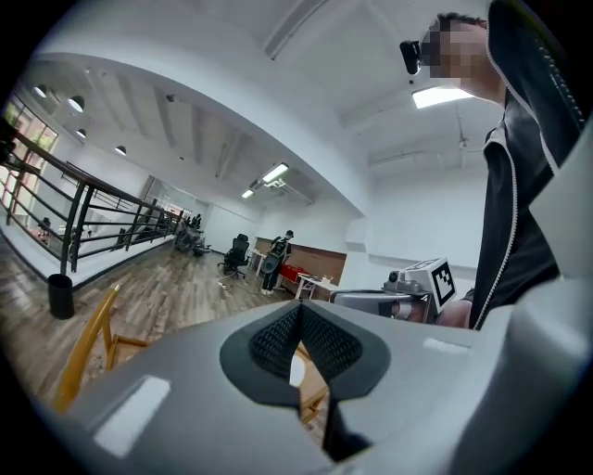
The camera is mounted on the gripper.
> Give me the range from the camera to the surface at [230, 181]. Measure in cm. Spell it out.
five hundred seventy-two centimetres
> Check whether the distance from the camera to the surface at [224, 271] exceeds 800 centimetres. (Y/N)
N
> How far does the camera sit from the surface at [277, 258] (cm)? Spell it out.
three hundred twenty-two centimetres
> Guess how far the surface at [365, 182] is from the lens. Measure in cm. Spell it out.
two hundred forty-one centimetres
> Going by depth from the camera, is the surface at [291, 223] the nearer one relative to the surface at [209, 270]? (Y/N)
N
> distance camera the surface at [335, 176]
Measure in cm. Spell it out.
one hundred ninety centimetres
